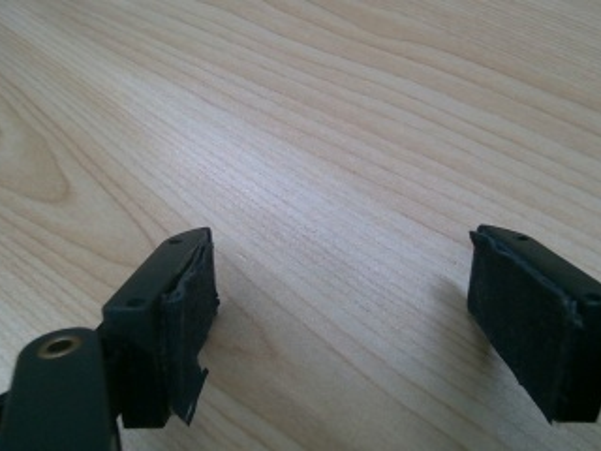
1. What's the distance to the spot at pixel column 367, row 271 from the camera position? Answer in a sentence.
The spot at pixel column 367, row 271 sits 112 mm from the camera.
2. The spot at pixel column 94, row 316 — depth? Answer in a sentence.
The camera's distance to the spot at pixel column 94, row 316 comes out to 106 mm.
3. Would you say the spot at pixel column 466, row 42 is behind the spot at pixel column 245, row 209, depth-wise, from the camera's view?
yep
4. Am I right that the spot at pixel column 243, row 94 is closer to the camera than the spot at pixel column 215, row 211, or not?
nope
5. What's the distance from my viewpoint to the spot at pixel column 436, row 91? Answer in a sentence.
The z-distance from the camera to the spot at pixel column 436, row 91 is 146 mm.
6. Distance, the spot at pixel column 245, row 209 to the spot at pixel column 466, row 42? Reply in plain English.
Straight-line distance, the spot at pixel column 245, row 209 to the spot at pixel column 466, row 42: 113 mm.
